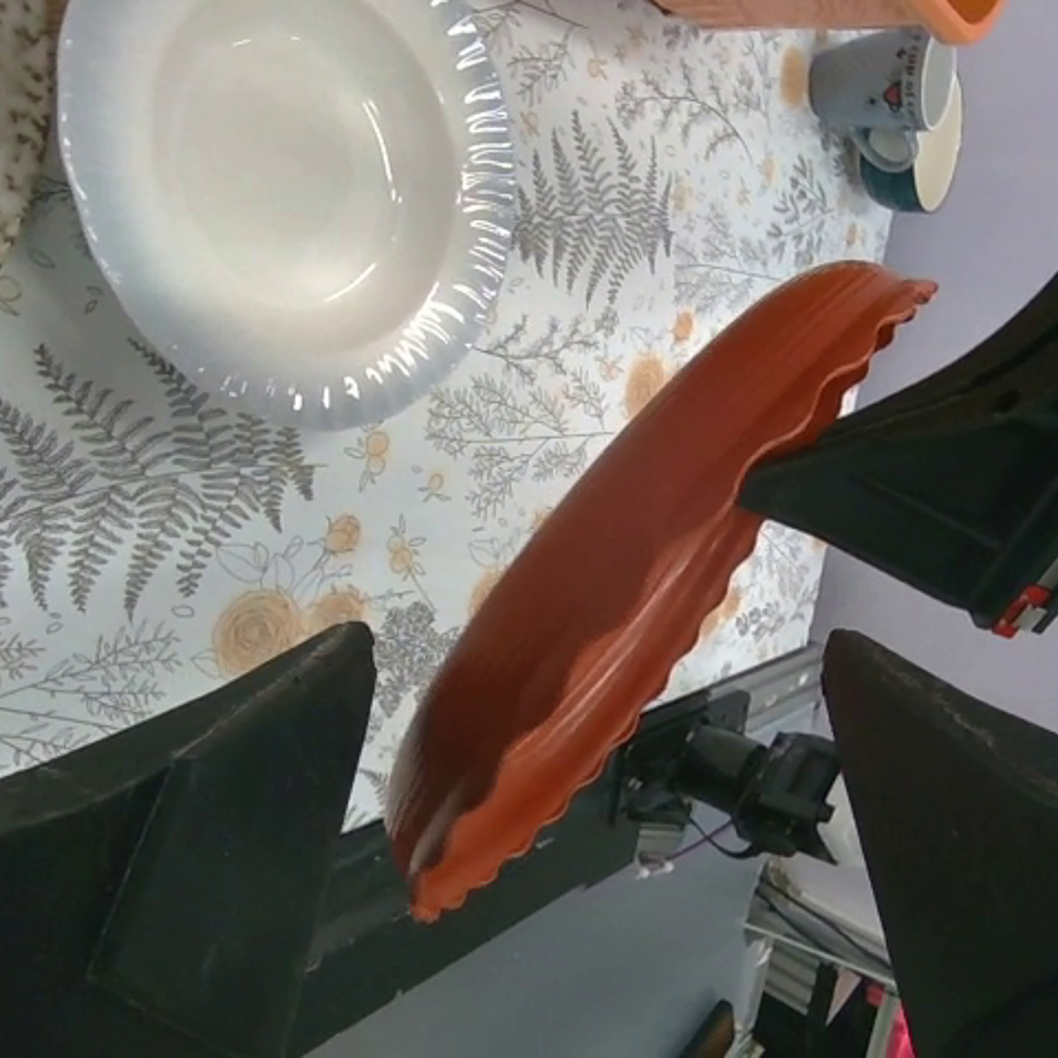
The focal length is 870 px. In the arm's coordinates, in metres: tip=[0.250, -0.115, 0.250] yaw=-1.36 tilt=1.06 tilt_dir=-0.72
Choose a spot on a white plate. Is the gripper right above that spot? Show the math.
White plate: at (292, 166)
Going straight down, the gripper lands at: (15, 455)
Error right in the image ≈ 0.104 m
Error up in the image ≈ 0.091 m
Image right, in the arm's axes = (cos(yaw), sin(yaw)) = (cos(-1.36), sin(-1.36)) = (0.209, -0.978)
Image up, in the arm's axes = (-sin(yaw), cos(yaw)) = (0.978, 0.209)
Move = error right · image right + error up · image up = 0.104 · (0.209, -0.978) + 0.091 · (0.978, 0.209) = (0.111, -0.083) m
Goal = tip + move = (0.250, -0.115) + (0.111, -0.083) = (0.361, -0.198) m
Length of the move = √(0.111² + (-0.083)²) = 0.139 m
Lined up (within 0.02 m)? 0.139 ≥ 0.02, so no
